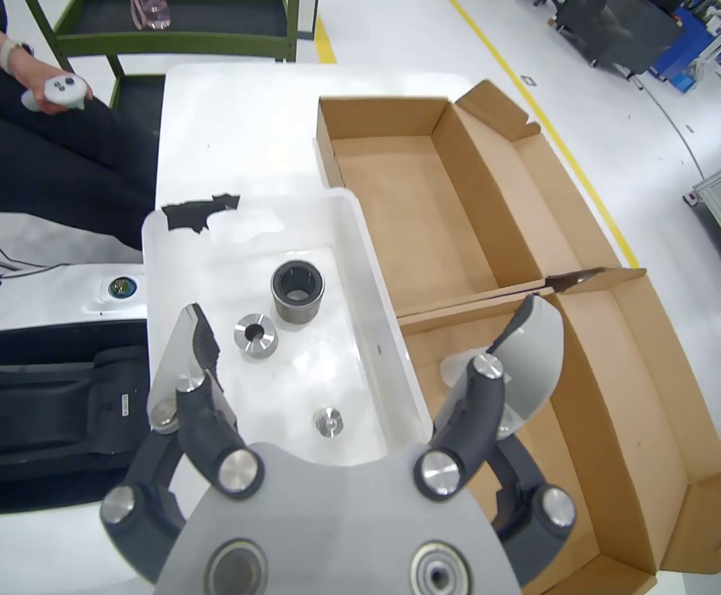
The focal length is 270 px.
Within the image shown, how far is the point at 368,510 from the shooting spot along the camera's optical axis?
0.052 meters

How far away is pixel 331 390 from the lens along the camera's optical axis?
0.296 m

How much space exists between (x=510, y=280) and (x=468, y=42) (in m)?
2.423

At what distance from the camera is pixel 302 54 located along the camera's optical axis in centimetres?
146.1

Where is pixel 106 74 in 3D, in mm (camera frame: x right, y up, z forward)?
(-1148, 988, 1133)

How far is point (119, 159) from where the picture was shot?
0.545 metres

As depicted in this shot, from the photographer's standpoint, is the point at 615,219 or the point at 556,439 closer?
the point at 556,439

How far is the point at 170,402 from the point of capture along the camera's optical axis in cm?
8.2

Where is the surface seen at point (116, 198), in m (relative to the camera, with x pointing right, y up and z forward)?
(-0.501, 0.188, 0.546)

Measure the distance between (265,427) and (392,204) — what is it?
32.8cm

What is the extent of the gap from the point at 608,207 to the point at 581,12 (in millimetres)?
2253

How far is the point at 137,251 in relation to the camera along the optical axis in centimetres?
90.2

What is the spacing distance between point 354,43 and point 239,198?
1.956 m

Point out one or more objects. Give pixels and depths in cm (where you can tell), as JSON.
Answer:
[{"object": "small silver nut", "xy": [330, 420], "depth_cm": 24.1}, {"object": "silver ring", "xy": [254, 334]}, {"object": "black bushing", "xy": [297, 289], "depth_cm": 29.9}]

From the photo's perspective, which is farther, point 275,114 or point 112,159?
point 112,159

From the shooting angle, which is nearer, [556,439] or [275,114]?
[556,439]

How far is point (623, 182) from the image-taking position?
156.4cm

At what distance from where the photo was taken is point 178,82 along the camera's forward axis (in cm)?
42.5
